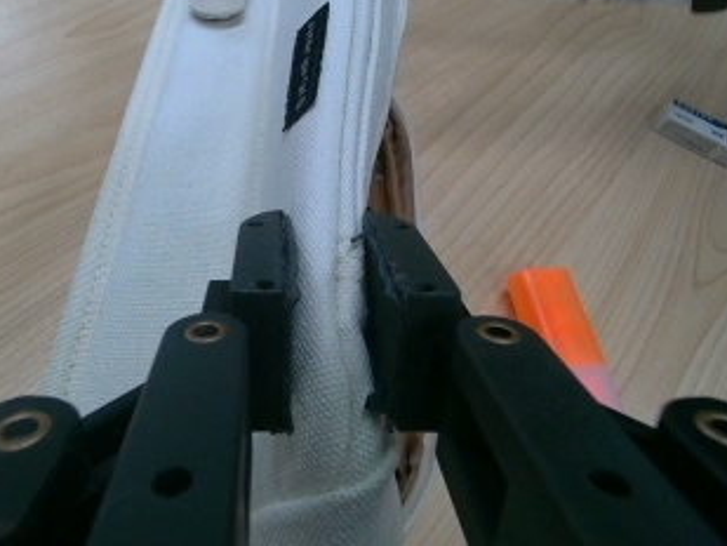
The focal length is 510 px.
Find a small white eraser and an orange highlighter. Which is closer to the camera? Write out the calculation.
Small white eraser: at (685, 125), depth: about 26.4 cm
Orange highlighter: at (549, 309), depth: about 18.9 cm
Compare the depths: 18.9 < 26.4
Closer to the camera: orange highlighter
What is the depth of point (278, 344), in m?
0.084
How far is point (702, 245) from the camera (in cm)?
23.9
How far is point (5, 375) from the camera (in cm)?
16.3
